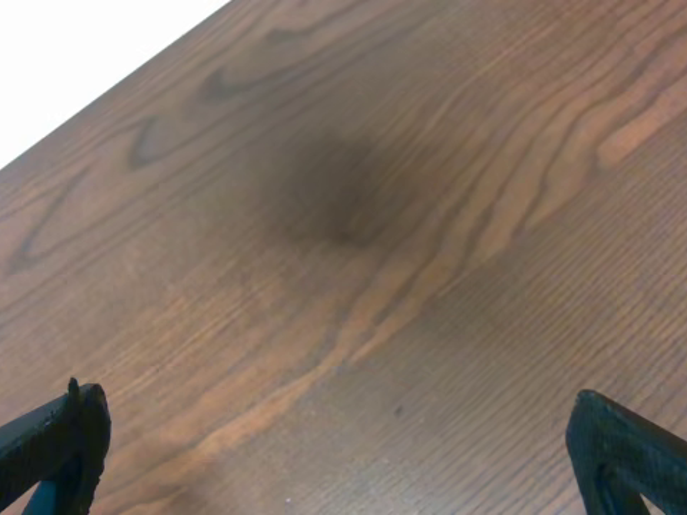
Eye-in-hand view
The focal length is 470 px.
Depth estimate for the point at [282, 70], please. Give it in m. Answer in JSON.
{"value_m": 0.411}
What is the direct line distance between the point at [321, 465] and the point at [282, 70], in m? Answer in JSON.
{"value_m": 0.323}
Camera-to-point at [474, 245] range, in m? Answer in JSON.
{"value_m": 0.327}
What's the depth of the point at [598, 128] in this frame, in m? Answer in JSON.
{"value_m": 0.337}
Can you tell how far the point at [321, 465] is from the camera, in m? Answer in JSON.
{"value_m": 0.300}
Give me the range from the camera to the point at [199, 341]. Give it in m. Answer in JSON.
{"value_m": 0.345}
Estimate how far from the lens the point at [660, 65] is. Give it in m. Answer in JSON.
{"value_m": 0.343}
Is the point at [546, 32] more distant from the camera than 0.23 m? Answer in JSON.
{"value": true}
